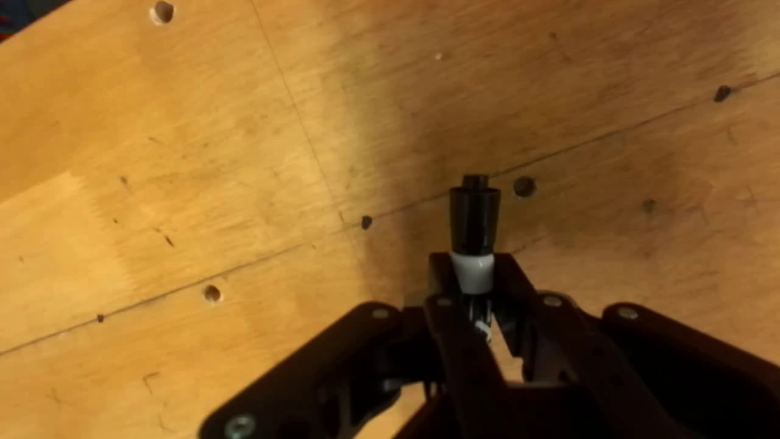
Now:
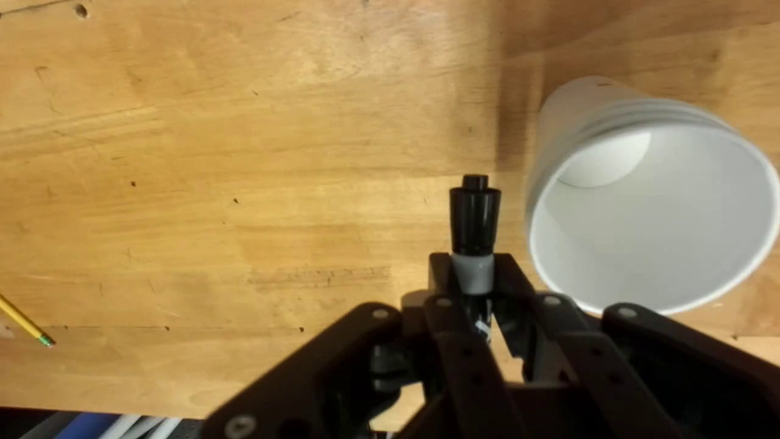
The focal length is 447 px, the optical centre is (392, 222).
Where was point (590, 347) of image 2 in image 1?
on the gripper
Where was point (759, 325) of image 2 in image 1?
out of view
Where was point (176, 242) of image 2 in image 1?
out of view
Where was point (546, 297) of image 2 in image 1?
on the gripper
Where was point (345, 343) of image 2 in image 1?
on the gripper
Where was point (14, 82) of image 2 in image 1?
[114, 400]
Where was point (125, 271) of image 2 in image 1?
out of view
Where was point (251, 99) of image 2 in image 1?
hidden
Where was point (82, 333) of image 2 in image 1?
out of view
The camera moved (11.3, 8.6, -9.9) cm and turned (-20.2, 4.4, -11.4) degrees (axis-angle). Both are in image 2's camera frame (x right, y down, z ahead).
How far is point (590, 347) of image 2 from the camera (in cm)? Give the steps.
Same point in image 1: it moves with the camera, so can't triangulate
Estimated depth ≈ 9.9 cm
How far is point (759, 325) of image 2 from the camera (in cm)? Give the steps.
Same point in image 1: out of view, so can't triangulate
Estimated depth ≈ 34.0 cm
